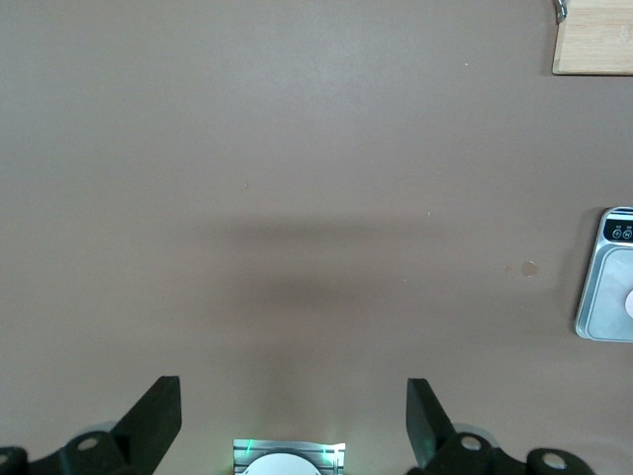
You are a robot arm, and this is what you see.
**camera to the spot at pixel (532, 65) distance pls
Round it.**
Somewhere near 49 cm.

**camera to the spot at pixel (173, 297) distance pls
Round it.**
Somewhere near 59 cm.

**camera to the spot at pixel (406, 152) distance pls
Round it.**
Somewhere near 53 cm.

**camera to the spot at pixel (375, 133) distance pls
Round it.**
Somewhere near 52 cm.

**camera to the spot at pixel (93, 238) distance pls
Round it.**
Somewhere near 57 cm.

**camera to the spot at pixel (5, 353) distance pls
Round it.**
Somewhere near 63 cm.

